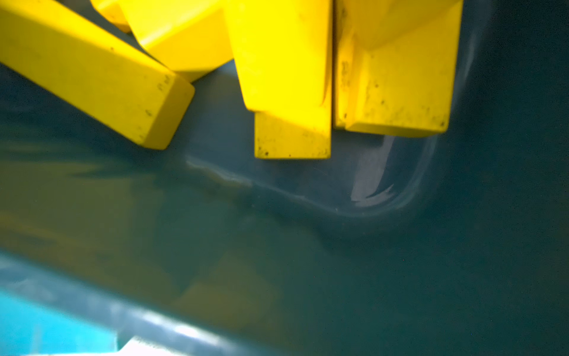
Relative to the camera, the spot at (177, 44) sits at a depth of 3 inches.
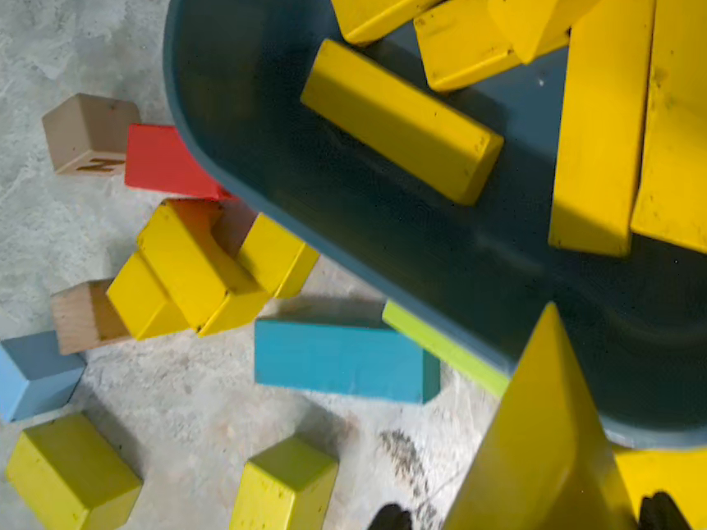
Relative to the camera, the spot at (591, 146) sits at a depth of 7 inches.
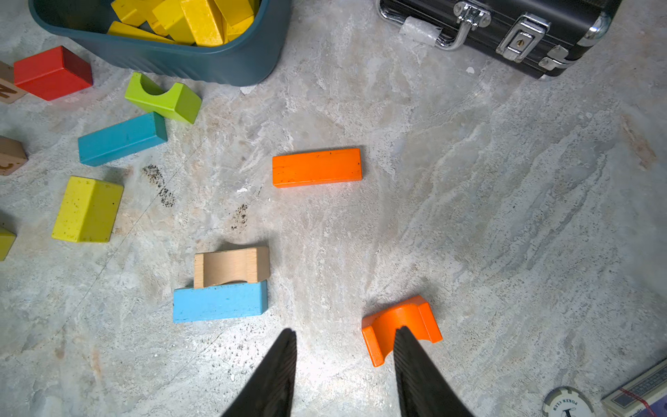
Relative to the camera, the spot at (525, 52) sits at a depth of 9 inches.
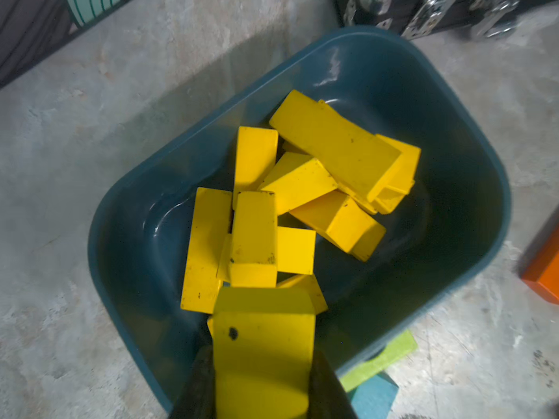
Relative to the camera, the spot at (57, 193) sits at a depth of 9 inches.
